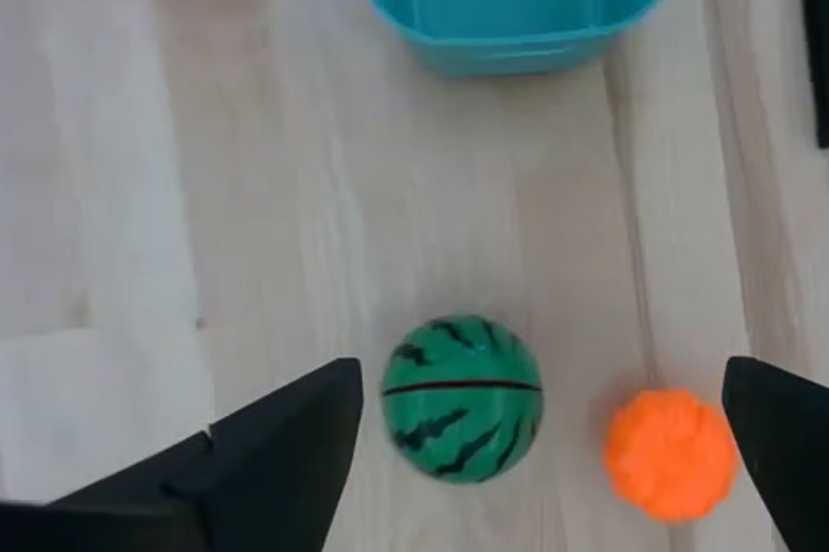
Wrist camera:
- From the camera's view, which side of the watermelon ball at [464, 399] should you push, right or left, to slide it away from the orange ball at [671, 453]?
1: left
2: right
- 2
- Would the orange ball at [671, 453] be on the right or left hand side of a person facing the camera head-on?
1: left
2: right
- 1
